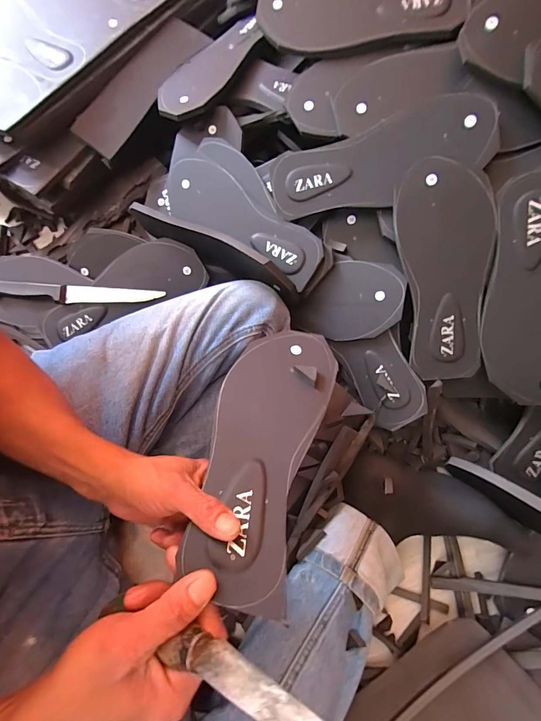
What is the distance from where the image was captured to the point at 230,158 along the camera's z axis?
18.15 inches

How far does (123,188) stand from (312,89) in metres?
0.317

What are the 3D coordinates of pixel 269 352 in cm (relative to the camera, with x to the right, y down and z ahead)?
(-0.1, -0.9, 36.6)

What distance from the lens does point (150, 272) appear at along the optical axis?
47.4cm

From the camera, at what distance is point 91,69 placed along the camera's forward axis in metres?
0.465

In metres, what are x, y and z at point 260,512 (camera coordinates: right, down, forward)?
(-0.008, 0.115, 0.259)

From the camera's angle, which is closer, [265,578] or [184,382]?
[265,578]

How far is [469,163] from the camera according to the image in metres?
0.373

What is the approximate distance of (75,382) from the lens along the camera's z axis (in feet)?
1.250

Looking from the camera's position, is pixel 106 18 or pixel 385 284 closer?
pixel 385 284

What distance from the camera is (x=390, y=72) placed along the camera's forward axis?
15.72 inches

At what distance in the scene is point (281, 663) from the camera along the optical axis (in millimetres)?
335

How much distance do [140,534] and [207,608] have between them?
20.5cm

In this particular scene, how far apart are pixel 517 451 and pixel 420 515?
0.476ft

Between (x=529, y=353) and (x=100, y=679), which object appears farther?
(x=529, y=353)

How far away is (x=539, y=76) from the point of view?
349mm

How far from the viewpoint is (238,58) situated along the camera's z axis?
476 mm

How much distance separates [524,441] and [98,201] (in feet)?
2.251

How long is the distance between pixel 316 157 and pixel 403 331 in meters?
0.236

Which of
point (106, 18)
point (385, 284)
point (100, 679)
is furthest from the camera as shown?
point (106, 18)

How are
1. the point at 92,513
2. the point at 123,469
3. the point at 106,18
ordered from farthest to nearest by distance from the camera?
1. the point at 106,18
2. the point at 92,513
3. the point at 123,469

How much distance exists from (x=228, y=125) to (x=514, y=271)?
1.352ft

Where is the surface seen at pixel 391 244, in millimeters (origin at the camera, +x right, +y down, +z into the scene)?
(151, -144, 423)
